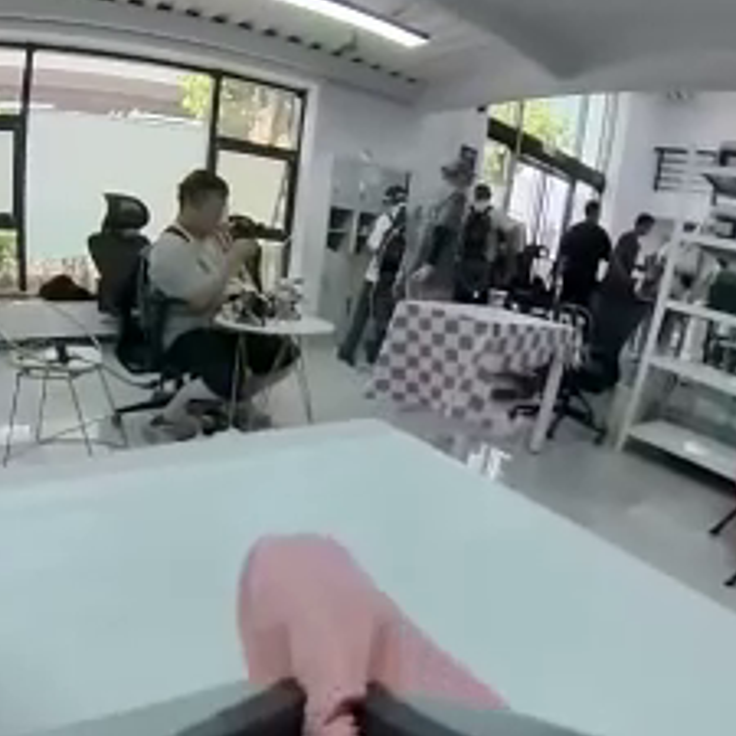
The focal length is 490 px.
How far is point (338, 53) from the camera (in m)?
4.06
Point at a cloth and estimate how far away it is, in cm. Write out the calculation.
Position in the image: (446, 358)
Endpoints: (458, 420), (486, 309)
Size in pixels = √((486 - 458)² + (420 - 309)²) = 114 px
True size ≈ 54.5 cm
Distance from the camera = focal length × true size / size in pixels = 490 × 54.5 / 114 = 234.3 cm
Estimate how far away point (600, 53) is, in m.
2.94
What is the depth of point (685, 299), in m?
2.73
